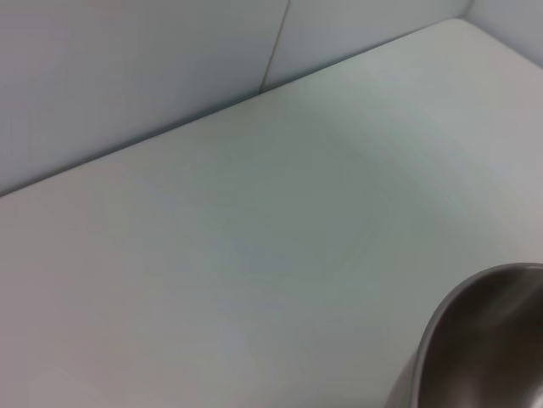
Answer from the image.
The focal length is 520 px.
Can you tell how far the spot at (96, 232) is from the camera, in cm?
32.1

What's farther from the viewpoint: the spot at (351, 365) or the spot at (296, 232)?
spot at (296, 232)

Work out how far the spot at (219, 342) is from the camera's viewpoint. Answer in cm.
29.4

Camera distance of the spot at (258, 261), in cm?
33.9

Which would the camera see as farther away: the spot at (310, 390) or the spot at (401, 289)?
spot at (401, 289)

